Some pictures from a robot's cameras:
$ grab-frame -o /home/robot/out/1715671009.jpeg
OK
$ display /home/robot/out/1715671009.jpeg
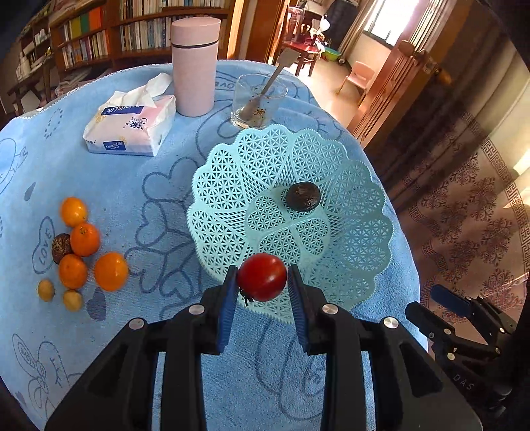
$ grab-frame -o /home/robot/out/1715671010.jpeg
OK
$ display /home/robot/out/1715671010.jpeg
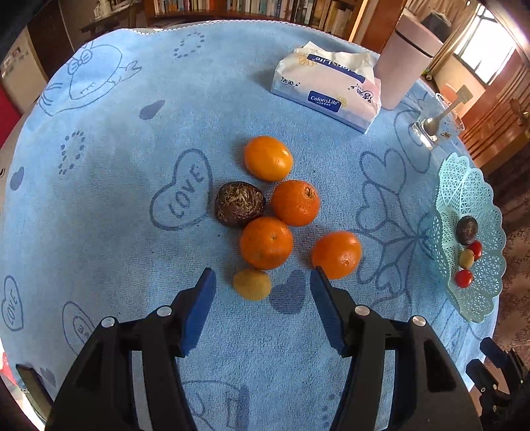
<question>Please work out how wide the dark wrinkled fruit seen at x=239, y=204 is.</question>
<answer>I'd estimate 3.8cm.</answer>
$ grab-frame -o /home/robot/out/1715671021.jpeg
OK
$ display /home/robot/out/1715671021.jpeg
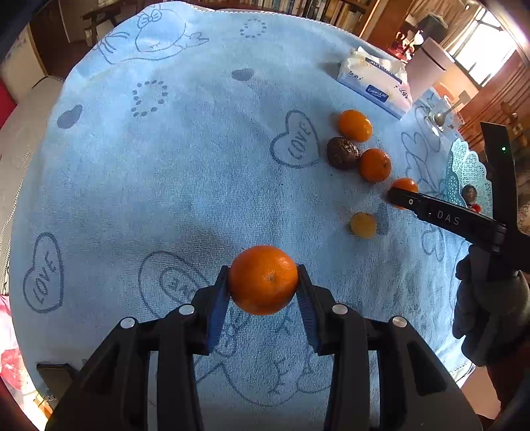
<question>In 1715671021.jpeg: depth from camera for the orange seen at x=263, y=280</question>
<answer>The camera is 9.7cm from the orange seen at x=263, y=280.</answer>
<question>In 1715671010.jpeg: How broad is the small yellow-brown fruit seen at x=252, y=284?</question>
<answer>Maybe 2.9cm.</answer>
